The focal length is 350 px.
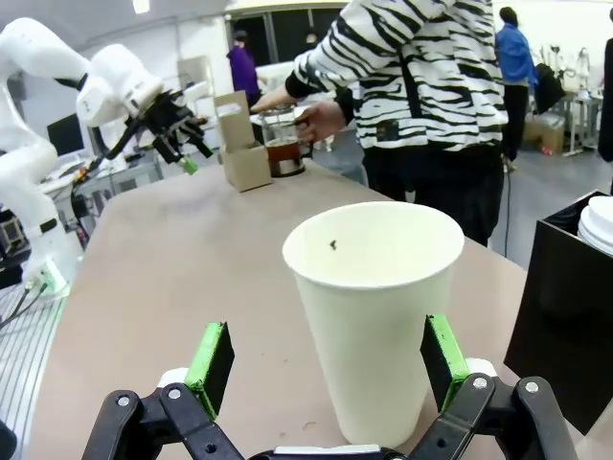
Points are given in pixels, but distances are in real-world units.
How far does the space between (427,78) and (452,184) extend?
7.81 inches

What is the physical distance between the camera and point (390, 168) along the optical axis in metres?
0.658

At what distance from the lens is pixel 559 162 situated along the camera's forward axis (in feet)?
10.911

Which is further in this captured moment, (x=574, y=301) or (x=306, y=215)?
(x=306, y=215)

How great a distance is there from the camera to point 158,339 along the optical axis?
0.370 metres

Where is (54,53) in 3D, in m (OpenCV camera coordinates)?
(-0.588, -0.428, 0.573)

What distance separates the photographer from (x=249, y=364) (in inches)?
12.62

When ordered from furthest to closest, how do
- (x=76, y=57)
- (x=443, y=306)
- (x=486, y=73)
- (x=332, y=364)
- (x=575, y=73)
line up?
(x=575, y=73)
(x=76, y=57)
(x=486, y=73)
(x=332, y=364)
(x=443, y=306)

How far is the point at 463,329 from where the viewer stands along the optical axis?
1.028 ft

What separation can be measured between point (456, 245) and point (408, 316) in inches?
1.66

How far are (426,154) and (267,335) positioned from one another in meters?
0.433

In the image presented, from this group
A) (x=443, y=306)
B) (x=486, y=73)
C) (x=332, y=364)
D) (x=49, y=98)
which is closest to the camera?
(x=443, y=306)

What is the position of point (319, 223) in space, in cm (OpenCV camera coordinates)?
(0.7, -0.8, 20.4)

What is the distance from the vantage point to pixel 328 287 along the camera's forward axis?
14.5 centimetres

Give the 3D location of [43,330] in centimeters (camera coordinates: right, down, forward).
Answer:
(-62.1, 21.9, 63.5)

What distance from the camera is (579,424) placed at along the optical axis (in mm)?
180

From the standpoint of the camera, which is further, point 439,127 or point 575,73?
point 575,73

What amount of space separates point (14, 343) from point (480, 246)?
977 mm

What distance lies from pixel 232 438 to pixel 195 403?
7.87 inches

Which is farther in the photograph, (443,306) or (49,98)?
(49,98)

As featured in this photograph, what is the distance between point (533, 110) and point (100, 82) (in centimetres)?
466.7

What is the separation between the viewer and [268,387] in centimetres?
29.1

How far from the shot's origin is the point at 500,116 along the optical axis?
21.52 inches
